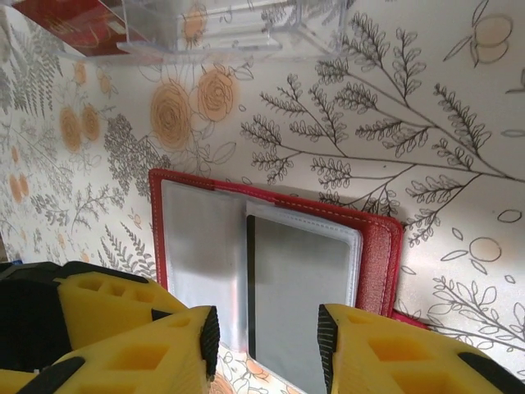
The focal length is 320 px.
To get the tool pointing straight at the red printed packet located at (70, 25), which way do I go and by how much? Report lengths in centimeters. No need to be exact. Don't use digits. Eleven centimetres left / eight centimetres up
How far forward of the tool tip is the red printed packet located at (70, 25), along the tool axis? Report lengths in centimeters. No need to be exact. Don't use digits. Fourteen centimetres
